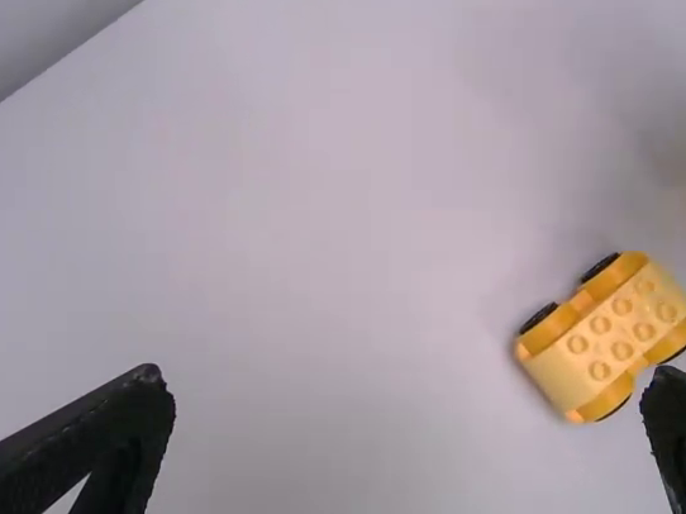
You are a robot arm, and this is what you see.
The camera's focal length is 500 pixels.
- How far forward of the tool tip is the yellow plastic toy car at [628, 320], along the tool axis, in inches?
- 5.2in
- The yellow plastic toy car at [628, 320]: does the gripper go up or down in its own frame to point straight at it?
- Down
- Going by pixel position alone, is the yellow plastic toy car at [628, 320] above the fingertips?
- Yes
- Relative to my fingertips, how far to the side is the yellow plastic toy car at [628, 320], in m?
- Right 0.116m
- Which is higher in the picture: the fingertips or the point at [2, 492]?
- The fingertips
